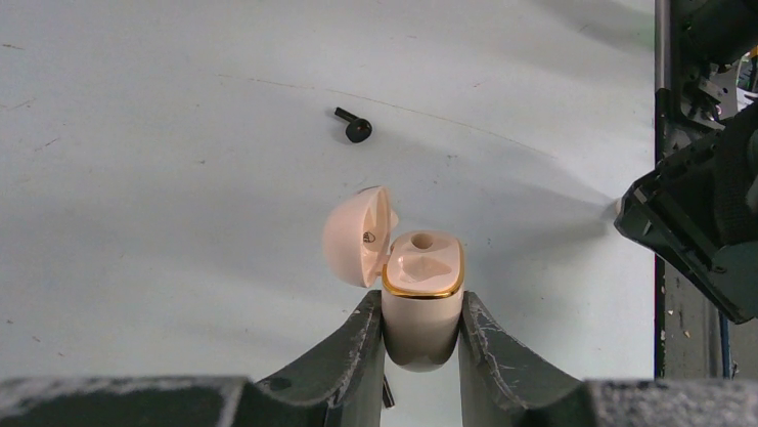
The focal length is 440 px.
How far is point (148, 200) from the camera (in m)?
0.26
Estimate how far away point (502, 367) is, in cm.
8.6
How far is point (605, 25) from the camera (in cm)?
42.0
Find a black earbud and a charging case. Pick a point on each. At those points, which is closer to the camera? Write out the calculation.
Black earbud: pixel (359, 128), depth ~ 30.7 cm
Charging case: pixel (416, 263), depth ~ 12.3 cm
Comparison: 12.3 < 30.7
Answer: charging case
